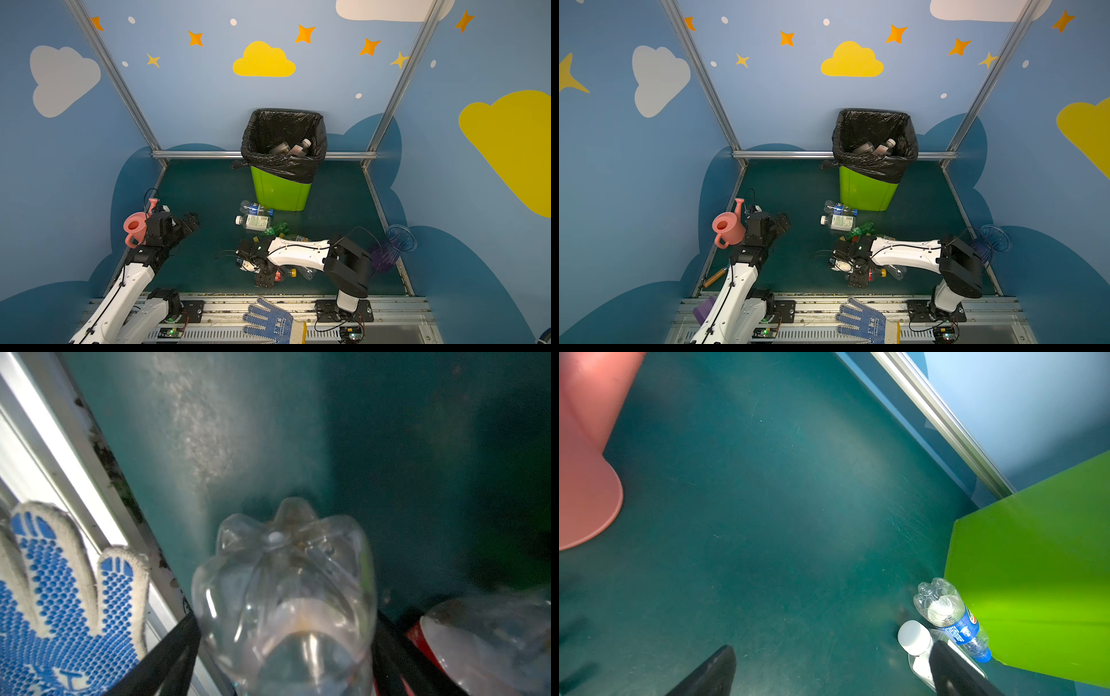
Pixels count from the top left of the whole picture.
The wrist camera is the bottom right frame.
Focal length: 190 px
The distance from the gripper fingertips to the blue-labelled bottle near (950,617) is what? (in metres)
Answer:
0.250 metres
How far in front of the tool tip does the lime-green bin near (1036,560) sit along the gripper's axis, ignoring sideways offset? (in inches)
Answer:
6.0 inches
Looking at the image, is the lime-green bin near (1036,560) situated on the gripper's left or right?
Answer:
right
